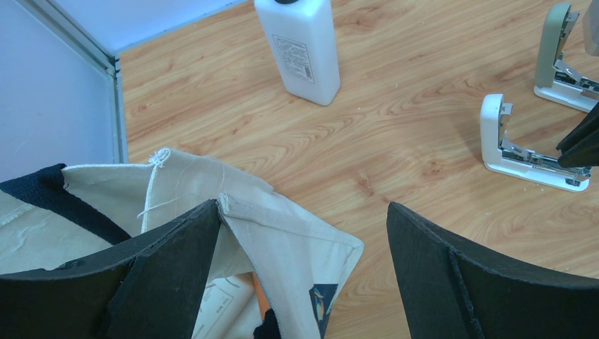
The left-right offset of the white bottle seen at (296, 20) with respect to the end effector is 0.9 centimetres left.
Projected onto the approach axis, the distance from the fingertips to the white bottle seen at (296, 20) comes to 23.8 centimetres.
